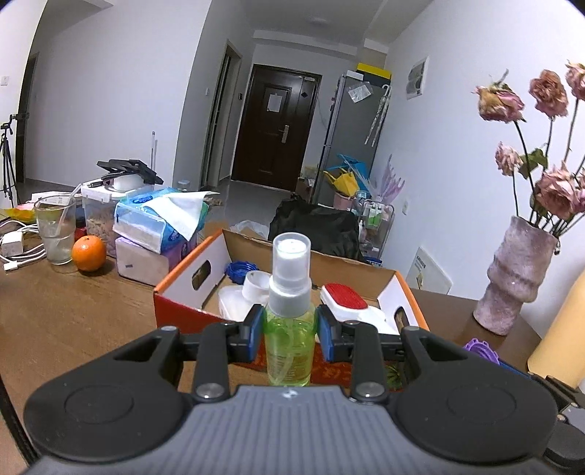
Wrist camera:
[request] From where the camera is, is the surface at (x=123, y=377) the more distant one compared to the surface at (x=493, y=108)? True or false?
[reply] False
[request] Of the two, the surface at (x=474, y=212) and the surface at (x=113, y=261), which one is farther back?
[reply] The surface at (x=474, y=212)
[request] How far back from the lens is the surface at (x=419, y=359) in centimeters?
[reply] Roughly 7.3 centimeters
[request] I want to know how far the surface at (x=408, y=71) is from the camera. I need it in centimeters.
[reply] Roughly 195.0 centimeters
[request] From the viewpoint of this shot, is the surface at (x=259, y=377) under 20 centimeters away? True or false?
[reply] False
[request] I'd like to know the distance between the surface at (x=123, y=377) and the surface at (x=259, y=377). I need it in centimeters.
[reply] Roughly 24.9 centimeters
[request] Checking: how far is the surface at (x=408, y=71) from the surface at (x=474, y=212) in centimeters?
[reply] Roughly 175.5 centimeters
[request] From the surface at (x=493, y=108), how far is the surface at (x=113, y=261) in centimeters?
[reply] Roughly 62.0 centimeters
